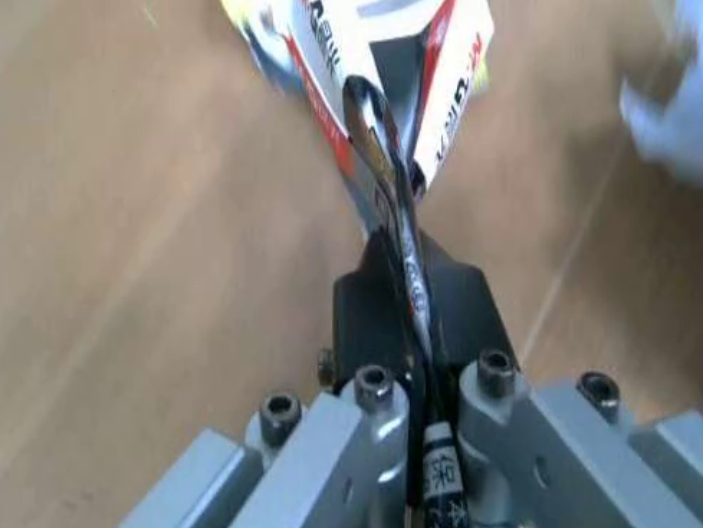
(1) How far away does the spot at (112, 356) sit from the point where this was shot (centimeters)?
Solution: 19.8 centimeters.
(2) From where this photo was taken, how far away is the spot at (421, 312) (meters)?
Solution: 0.107 meters.
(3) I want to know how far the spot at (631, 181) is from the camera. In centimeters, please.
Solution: 18.1 centimeters.
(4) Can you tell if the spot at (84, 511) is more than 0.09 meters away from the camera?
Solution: Yes.
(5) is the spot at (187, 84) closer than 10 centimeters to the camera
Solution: No.
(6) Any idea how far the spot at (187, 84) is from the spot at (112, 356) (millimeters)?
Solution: 107 millimeters.
